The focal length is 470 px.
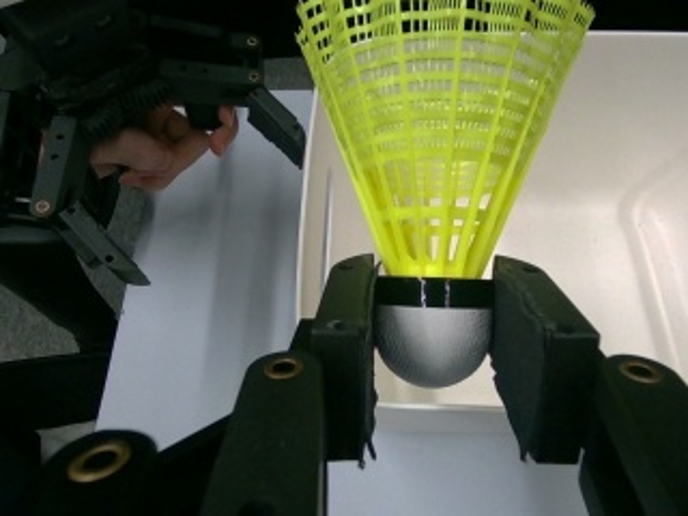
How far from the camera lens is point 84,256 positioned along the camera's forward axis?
20.8 centimetres

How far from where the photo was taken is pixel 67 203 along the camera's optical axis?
0.213 m

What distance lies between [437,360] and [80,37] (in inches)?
8.69

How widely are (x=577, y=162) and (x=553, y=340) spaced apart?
0.290 metres

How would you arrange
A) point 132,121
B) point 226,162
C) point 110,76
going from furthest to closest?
1. point 226,162
2. point 132,121
3. point 110,76

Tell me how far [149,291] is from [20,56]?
169 millimetres

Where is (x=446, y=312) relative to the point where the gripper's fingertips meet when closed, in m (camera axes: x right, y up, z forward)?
(0.001, -0.004, -0.022)

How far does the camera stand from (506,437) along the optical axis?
0.931ft

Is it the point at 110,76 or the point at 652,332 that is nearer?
the point at 110,76

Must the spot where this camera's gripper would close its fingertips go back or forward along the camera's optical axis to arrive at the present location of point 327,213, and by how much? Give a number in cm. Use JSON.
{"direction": "forward", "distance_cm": 13.2}

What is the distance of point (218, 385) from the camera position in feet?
1.034

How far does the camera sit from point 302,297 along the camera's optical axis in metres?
0.178

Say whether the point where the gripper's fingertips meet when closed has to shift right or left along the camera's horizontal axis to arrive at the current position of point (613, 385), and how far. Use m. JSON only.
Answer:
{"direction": "right", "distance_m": 0.018}

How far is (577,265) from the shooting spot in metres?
0.327

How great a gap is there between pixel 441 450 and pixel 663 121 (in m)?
0.249

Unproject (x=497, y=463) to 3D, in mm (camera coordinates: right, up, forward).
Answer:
(94, -126, 278)

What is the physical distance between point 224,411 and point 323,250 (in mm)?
151

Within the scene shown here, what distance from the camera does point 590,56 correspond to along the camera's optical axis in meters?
0.240

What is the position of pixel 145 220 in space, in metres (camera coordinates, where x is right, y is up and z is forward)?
(-0.152, 0.029, 0.374)

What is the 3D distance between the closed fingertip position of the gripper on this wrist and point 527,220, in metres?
0.265

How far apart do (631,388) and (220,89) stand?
0.236 metres

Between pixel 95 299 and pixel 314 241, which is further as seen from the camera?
pixel 95 299

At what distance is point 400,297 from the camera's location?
3.50 inches

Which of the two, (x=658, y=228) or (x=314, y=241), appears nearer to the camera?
(x=314, y=241)

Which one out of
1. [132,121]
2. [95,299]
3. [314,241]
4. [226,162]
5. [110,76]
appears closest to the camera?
[314,241]

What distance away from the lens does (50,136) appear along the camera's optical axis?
216 millimetres

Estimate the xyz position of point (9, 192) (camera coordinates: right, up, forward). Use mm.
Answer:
(-141, 28, 210)
